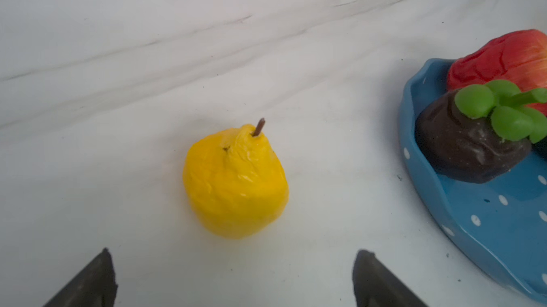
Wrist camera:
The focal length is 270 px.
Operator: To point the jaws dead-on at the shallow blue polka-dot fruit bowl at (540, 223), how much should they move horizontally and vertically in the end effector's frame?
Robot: 21.9 cm right / 6.7 cm down
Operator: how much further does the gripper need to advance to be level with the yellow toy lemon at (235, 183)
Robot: 3.5 cm
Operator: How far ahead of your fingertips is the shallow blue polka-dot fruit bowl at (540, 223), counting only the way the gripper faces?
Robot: 7.9 cm
